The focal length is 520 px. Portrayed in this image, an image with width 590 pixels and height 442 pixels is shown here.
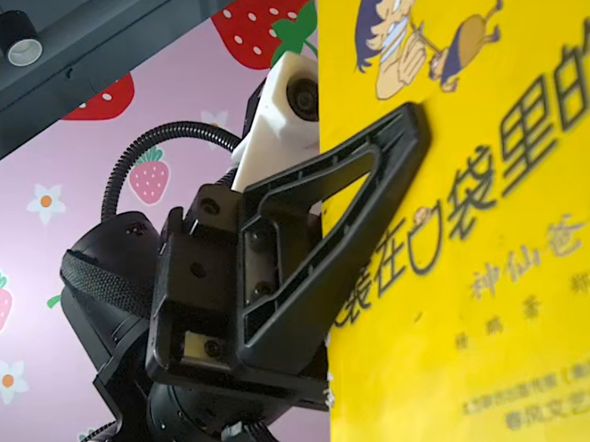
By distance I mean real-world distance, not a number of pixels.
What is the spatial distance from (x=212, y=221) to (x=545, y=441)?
128 mm

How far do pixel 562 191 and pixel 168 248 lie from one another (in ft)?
0.421

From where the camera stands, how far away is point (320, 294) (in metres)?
0.150

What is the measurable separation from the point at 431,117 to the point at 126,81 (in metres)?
0.799

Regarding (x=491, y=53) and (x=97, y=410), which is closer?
(x=491, y=53)

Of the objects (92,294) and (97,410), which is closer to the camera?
(92,294)

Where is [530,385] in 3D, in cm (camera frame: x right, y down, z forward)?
(3.9, 2.6, 9.0)

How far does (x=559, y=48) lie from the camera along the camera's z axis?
0.103m

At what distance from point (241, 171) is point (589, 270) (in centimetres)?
16.1

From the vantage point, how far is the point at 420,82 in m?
0.145

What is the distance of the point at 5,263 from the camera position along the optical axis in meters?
0.773

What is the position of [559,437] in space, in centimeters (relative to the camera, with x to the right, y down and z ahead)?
(4.0, 3.1, 8.3)

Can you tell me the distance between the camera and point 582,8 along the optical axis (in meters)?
0.100

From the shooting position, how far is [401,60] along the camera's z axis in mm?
156

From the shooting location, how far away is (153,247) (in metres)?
0.253

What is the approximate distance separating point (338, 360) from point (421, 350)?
0.037 m

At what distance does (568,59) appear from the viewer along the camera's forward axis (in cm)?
10.1

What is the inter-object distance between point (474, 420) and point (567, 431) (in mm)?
19

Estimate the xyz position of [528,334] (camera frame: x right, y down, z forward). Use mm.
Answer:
(39, 19, 93)

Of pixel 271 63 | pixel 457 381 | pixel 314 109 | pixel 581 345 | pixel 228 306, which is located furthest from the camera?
pixel 271 63

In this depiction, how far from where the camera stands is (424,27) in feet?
0.489

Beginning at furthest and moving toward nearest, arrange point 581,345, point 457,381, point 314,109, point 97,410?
point 97,410 → point 314,109 → point 457,381 → point 581,345

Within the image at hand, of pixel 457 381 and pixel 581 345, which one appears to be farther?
pixel 457 381
